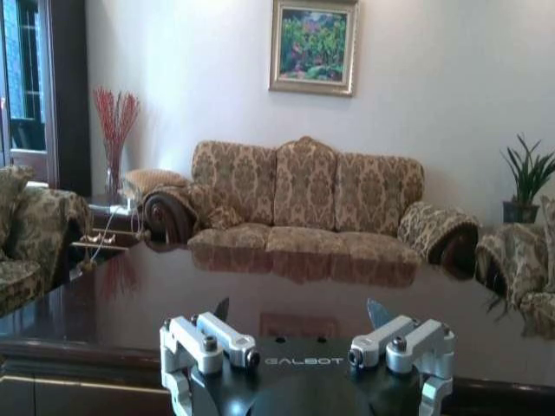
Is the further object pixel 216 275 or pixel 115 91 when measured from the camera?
pixel 115 91

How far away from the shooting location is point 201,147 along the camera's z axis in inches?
99.47

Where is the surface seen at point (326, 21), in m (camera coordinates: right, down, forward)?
(0.432, -1.356, 2.632)

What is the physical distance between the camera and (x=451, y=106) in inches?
104.50

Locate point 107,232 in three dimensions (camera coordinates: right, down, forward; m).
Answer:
(-1.283, 0.105, 2.084)

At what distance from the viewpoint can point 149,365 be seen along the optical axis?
0.725 metres

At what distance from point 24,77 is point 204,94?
152.9 centimetres

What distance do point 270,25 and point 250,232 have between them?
1583 millimetres

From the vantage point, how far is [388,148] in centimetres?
270.9

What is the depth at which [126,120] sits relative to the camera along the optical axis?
2724 millimetres

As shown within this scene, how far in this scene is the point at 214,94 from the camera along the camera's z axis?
2755mm

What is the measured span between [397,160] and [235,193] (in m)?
1.433

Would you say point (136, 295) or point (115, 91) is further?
point (115, 91)

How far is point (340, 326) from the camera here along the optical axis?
89.9cm

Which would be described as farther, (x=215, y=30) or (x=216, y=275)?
(x=215, y=30)

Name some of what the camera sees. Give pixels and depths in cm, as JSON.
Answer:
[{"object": "potted plant", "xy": [524, 179], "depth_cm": 244.8}]

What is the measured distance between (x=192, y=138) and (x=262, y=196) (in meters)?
0.905

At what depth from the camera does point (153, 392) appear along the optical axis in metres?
0.753
